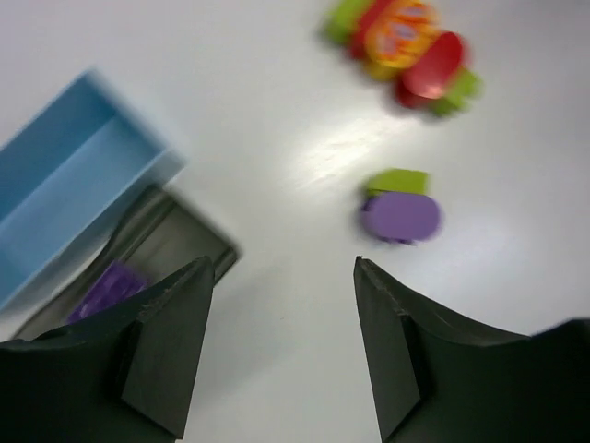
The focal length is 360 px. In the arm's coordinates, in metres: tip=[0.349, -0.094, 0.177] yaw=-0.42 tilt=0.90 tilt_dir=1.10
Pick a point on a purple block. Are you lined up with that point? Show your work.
Purple block: at (402, 217)
Going straight down, the gripper lands at: (278, 248)
Gap right in the image ~ 0.101 m
Gap up in the image ~ 0.026 m
Image right, in the arm's axes = (cos(yaw), sin(yaw)) = (cos(-0.42), sin(-0.42)) = (0.913, -0.408)
Image up, in the arm's axes = (-sin(yaw), cos(yaw)) = (0.408, 0.913)
Move = gap right * image right + gap up * image up = 0.101 * (0.913, -0.408) + 0.026 * (0.408, 0.913) = (0.103, -0.017) m
Goal = tip + move = (0.349, -0.094) + (0.103, -0.017) = (0.452, -0.111) m
Length of the move = sqrt(0.103**2 + (-0.017)**2) = 0.104 m
Lined up (within 0.02 m)? 0.104 >= 0.02, so no
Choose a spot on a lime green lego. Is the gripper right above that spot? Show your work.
Lime green lego: at (400, 180)
Going straight down, the gripper lands at: (278, 248)
Gap right in the image ~ 0.101 m
Gap up in the image ~ 0.056 m
Image right, in the arm's axes = (cos(yaw), sin(yaw)) = (cos(-0.42), sin(-0.42)) = (0.913, -0.408)
Image up, in the arm's axes = (-sin(yaw), cos(yaw)) = (0.408, 0.913)
Move = gap right * image right + gap up * image up = 0.101 * (0.913, -0.408) + 0.056 * (0.408, 0.913) = (0.115, 0.010) m
Goal = tip + move = (0.349, -0.094) + (0.115, 0.010) = (0.464, -0.084) m
Length of the move = sqrt(0.115**2 + 0.010**2) = 0.115 m
Lined up (within 0.02 m)? 0.115 >= 0.02, so no
